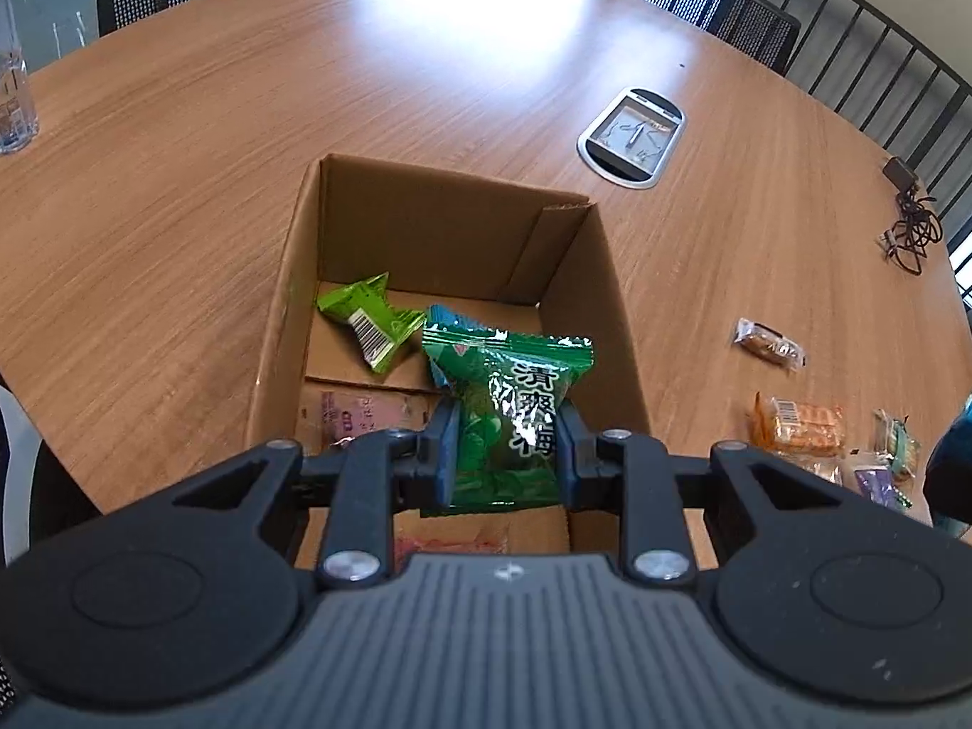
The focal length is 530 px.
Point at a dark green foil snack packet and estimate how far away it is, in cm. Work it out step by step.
Pixel: (510, 381)
Edge pixels: (492, 509), (509, 332)
Apparent size = √((509 - 492)² + (509 - 332)²) = 178 px
True size ≈ 5.2 cm
Depth = focal length × true size / apparent size = 530 × 5.2 / 178 = 15.5 cm
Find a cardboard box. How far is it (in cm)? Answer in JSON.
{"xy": [514, 256], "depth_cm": 32.2}
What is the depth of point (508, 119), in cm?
52.1
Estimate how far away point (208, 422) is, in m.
0.252
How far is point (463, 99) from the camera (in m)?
0.526
